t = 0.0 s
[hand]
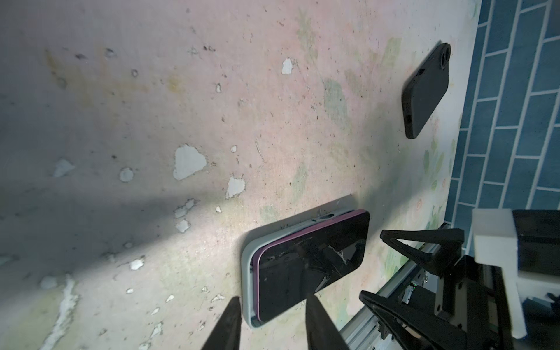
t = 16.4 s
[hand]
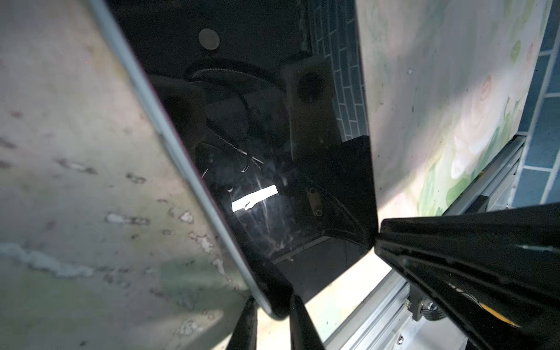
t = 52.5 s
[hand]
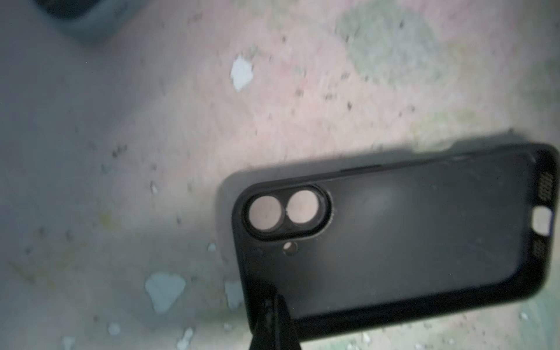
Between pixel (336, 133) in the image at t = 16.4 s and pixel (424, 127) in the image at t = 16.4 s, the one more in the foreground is pixel (336, 133) in the image at t = 16.4 s.
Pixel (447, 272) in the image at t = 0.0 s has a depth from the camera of 0.215 meters.
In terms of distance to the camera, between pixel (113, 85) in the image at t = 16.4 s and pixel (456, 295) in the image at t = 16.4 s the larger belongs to pixel (456, 295) in the image at t = 16.4 s.
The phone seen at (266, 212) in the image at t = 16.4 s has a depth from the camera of 0.086 meters.
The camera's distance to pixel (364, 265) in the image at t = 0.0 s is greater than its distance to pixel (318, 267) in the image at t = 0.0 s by 0.094 meters.
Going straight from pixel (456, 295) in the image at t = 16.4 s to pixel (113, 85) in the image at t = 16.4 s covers 0.134 meters.
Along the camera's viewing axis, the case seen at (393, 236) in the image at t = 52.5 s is 0.095 meters out.
